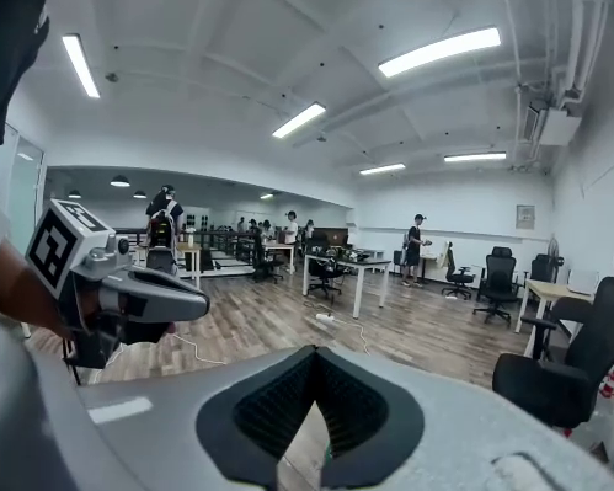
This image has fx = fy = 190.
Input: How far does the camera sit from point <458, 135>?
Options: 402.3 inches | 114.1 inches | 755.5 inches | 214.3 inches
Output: 114.1 inches
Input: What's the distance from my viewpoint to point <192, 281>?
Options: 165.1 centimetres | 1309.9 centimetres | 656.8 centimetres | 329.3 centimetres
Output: 329.3 centimetres
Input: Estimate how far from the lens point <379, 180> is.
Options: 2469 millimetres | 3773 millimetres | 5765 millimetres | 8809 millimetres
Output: 5765 millimetres
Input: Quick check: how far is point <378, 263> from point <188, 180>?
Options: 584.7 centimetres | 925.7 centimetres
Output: 584.7 centimetres
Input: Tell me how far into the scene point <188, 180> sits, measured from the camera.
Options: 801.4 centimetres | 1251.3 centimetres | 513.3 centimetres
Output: 513.3 centimetres
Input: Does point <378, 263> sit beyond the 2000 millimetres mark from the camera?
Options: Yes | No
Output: Yes
